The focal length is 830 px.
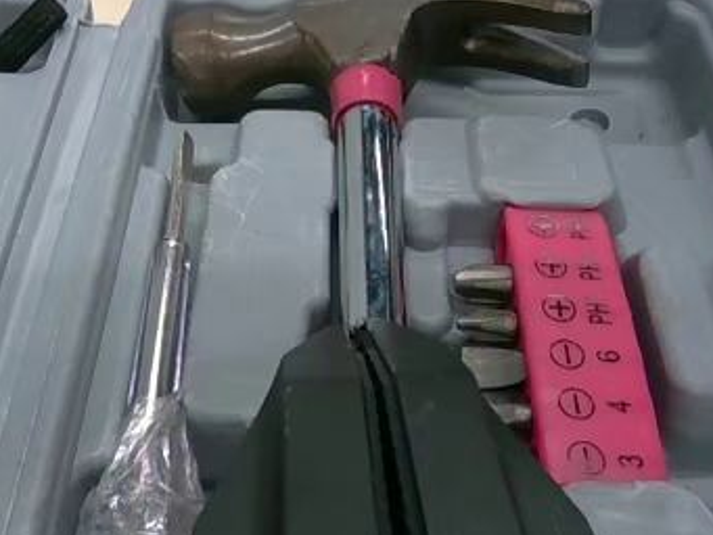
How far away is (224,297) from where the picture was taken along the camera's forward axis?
0.114 metres

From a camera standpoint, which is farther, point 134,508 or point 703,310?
point 703,310

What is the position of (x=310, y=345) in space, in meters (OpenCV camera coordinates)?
(-0.006, 0.009, 0.096)

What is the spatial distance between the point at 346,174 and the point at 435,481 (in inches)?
2.83

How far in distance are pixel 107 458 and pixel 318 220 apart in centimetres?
4.8

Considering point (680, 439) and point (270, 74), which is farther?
point (270, 74)

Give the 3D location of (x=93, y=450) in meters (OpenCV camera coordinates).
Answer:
(-0.033, 0.022, 0.097)

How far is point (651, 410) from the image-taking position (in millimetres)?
106

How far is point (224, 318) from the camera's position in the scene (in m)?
0.112

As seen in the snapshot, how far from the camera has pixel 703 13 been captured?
0.162m

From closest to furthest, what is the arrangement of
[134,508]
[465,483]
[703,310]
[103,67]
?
[465,483] < [134,508] < [703,310] < [103,67]

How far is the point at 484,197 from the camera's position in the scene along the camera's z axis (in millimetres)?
127

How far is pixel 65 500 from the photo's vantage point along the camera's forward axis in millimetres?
94

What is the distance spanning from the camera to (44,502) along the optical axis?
0.092 meters

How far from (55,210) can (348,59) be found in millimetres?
57

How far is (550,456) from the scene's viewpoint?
0.331 ft

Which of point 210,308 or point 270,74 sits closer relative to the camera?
point 210,308

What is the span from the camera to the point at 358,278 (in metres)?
0.117

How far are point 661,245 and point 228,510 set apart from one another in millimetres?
85

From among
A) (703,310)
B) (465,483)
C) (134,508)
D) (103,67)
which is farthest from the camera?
(103,67)

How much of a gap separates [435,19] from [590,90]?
3.4cm

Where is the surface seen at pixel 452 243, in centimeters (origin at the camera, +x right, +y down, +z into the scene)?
(1.4, -0.4, 12.8)

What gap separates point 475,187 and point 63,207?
0.063 metres
